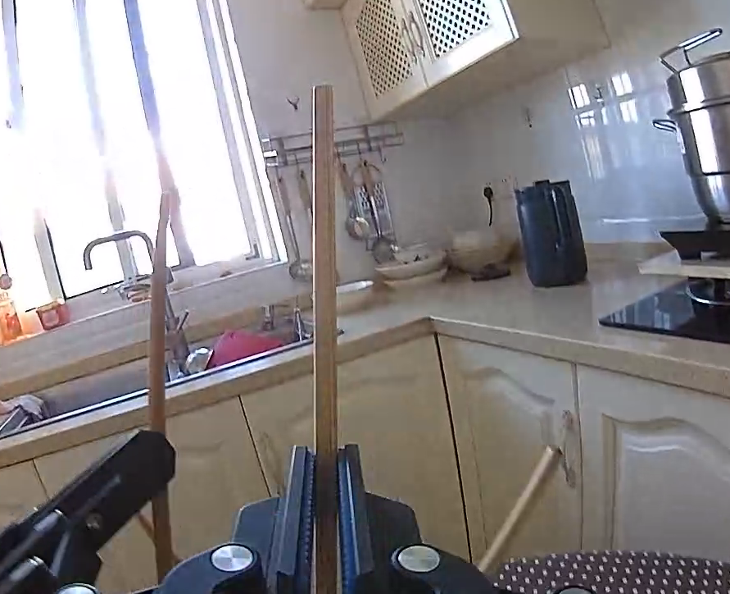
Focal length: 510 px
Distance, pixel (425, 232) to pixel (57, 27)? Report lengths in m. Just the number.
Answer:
1.434
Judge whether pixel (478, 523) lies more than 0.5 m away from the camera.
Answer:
yes
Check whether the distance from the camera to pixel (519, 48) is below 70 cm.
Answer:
no
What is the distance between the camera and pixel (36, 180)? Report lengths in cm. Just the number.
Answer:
127.2
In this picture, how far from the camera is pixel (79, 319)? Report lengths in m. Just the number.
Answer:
1.304
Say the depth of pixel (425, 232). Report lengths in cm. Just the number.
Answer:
166.9
